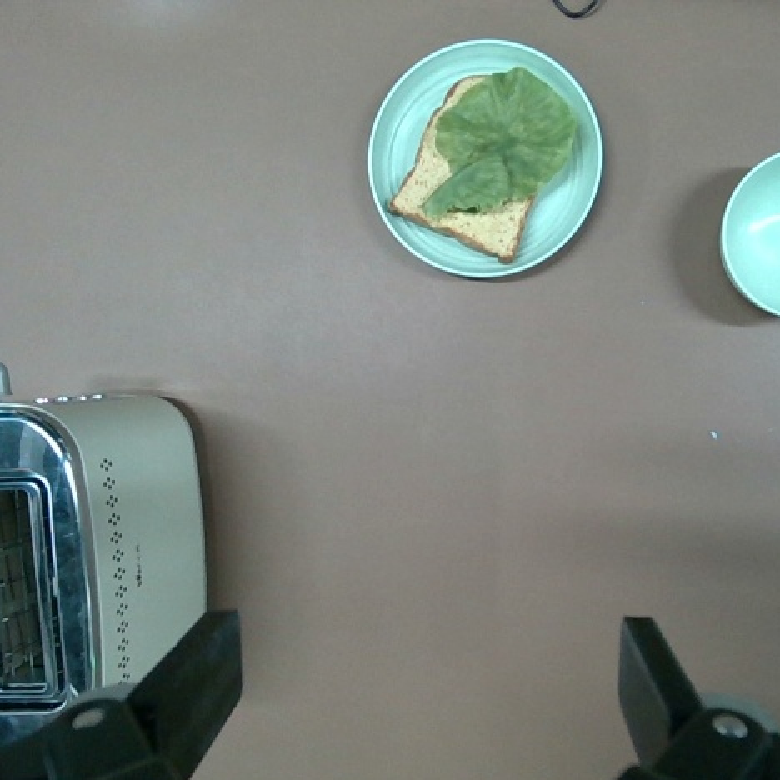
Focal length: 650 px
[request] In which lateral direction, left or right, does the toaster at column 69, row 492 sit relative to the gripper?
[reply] left
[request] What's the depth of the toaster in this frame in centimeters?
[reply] 43.2 cm
